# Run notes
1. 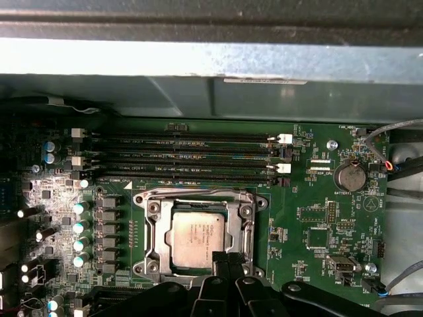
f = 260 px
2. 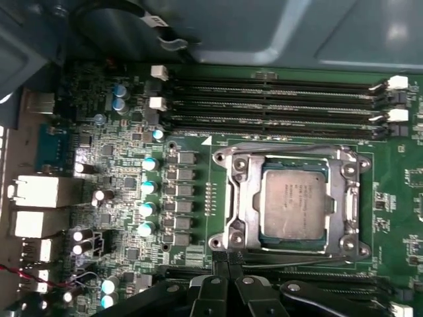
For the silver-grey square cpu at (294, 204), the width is 4.5cm.
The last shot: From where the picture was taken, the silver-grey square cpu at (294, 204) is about 16.2cm away.
